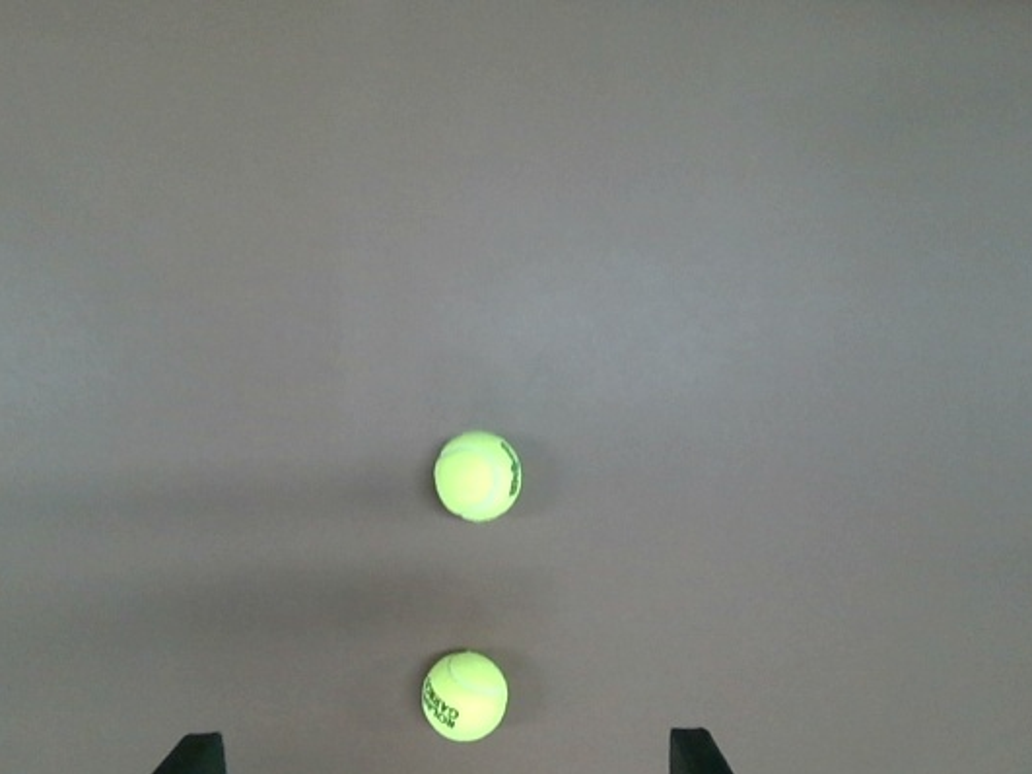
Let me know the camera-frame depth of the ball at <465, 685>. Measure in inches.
Its depth is about 22.6 inches.
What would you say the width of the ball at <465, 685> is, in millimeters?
Something like 66 millimeters.
